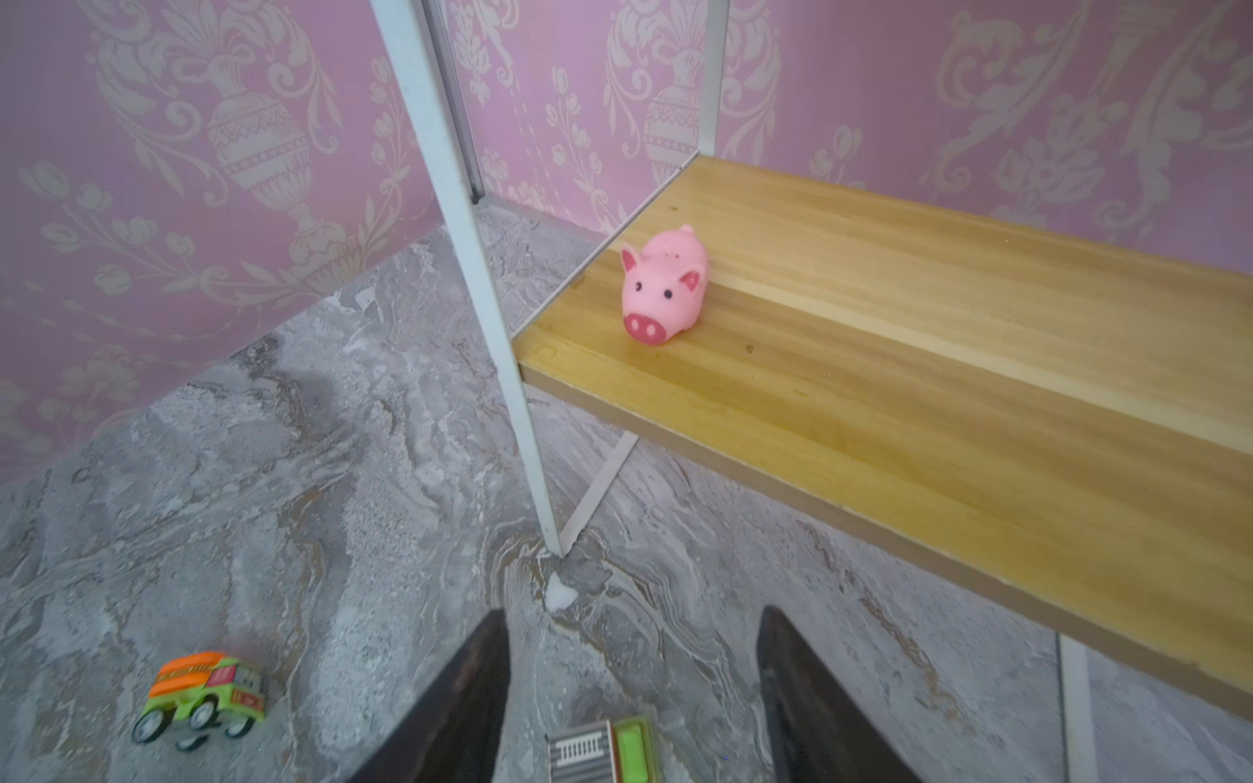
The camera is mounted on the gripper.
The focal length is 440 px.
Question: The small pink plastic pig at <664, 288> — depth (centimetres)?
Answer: The camera is 15.8 centimetres from the small pink plastic pig at <664, 288>.

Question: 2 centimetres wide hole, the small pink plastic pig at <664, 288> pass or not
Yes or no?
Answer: no

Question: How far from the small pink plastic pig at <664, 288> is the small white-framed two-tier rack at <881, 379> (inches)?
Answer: approx 3.3 inches

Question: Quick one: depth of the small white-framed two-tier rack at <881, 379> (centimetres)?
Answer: Looks like 15.9 centimetres.

